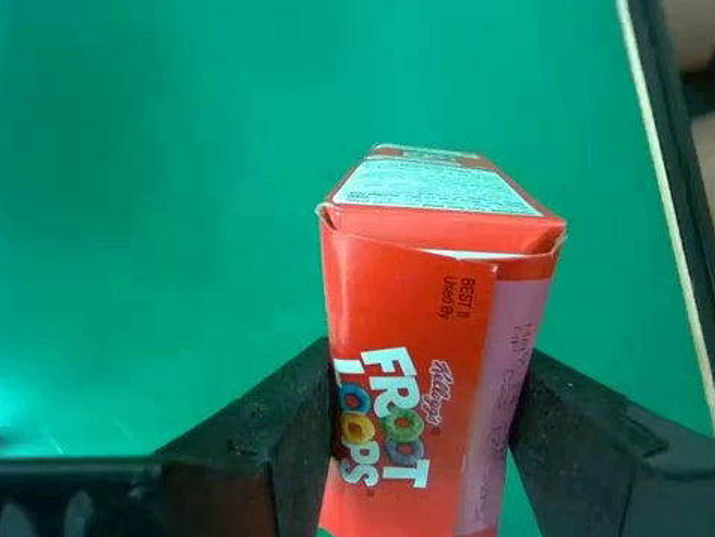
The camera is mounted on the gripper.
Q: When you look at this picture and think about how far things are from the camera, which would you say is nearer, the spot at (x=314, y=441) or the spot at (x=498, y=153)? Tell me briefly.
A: That would be the spot at (x=314, y=441).
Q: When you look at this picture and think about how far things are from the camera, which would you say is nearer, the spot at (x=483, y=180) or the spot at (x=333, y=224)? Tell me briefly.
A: That would be the spot at (x=333, y=224).
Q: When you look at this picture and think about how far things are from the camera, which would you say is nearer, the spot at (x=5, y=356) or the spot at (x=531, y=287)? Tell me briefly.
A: That would be the spot at (x=531, y=287).
